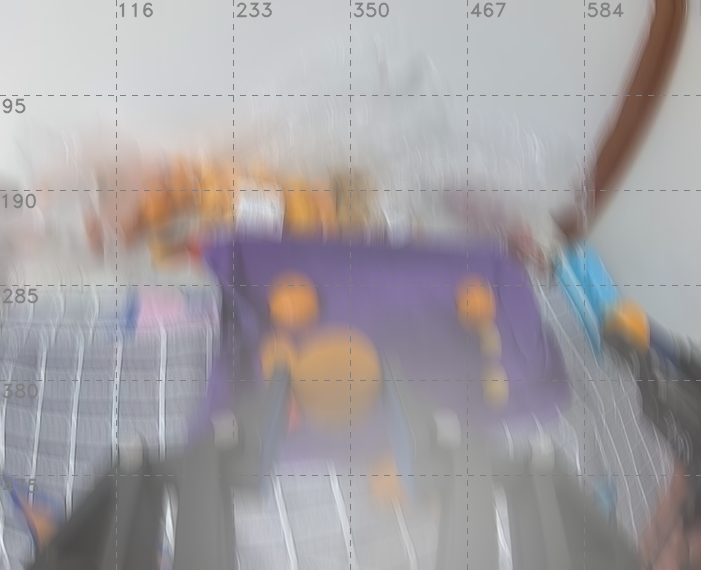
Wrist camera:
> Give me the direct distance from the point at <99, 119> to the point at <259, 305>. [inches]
Measured in 3D, the distance from the point at <99, 119> to the point at <259, 305> is 12.9in.
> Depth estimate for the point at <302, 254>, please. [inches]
The point at <302, 254> sits 12.2in from the camera.
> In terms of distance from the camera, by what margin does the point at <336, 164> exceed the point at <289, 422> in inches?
The point at <336, 164> is farther from the camera than the point at <289, 422> by 5.6in.
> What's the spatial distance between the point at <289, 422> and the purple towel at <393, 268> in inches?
The real-world distance between the point at <289, 422> and the purple towel at <393, 268> is approximately 7.9in.
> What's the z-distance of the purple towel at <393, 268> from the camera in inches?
The z-distance from the camera to the purple towel at <393, 268> is 13.7in.
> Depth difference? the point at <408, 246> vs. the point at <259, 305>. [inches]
Subtracting the depth of the point at <259, 305> from that of the point at <408, 246> gives 2.6in.
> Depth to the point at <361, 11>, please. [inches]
As far as I can tell, the point at <361, 11> is 10.5in from the camera.
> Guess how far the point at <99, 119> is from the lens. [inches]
The z-distance from the camera to the point at <99, 119> is 10.7in.
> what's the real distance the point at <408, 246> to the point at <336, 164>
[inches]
As the crow flies, the point at <408, 246> to the point at <336, 164> is 4.9in.
